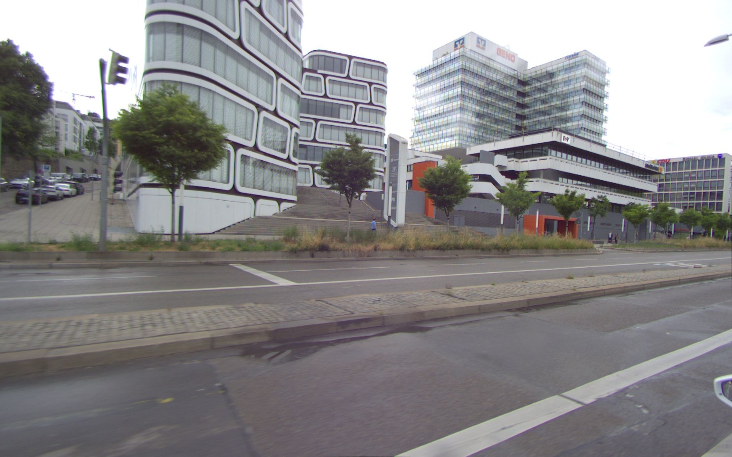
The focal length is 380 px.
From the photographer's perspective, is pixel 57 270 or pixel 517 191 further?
pixel 517 191

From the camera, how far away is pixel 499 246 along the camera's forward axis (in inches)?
1030

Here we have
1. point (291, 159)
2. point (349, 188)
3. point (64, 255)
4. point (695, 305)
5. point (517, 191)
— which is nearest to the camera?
point (695, 305)

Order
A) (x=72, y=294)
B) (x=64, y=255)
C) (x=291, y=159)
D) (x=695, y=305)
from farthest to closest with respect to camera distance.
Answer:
(x=291, y=159) → (x=64, y=255) → (x=695, y=305) → (x=72, y=294)

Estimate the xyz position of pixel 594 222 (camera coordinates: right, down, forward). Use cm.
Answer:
(4760, -169, 7925)

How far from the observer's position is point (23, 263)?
12.3 meters

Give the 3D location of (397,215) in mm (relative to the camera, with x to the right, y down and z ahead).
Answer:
(2725, -1435, 35865)

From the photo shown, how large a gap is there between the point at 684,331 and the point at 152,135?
1669 centimetres

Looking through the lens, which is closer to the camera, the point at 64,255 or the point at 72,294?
the point at 72,294

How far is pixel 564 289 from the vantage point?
29.9 ft

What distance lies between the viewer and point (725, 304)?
867 cm

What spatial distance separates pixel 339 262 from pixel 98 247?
29.9 ft

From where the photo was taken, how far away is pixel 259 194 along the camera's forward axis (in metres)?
31.4

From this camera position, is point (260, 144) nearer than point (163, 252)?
No

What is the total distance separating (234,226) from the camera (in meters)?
27.6

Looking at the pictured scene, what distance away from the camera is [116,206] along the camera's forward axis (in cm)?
3868

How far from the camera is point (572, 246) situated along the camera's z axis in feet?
106

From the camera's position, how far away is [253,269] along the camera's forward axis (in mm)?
13156

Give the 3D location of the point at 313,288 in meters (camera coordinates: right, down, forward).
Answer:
(-1.37, 1.37, 9.25)

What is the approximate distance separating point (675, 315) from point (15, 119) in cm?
8141

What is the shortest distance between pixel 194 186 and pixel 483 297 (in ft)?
73.9

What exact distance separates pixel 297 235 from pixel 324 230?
5.72ft

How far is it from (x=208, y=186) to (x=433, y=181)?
1546 centimetres
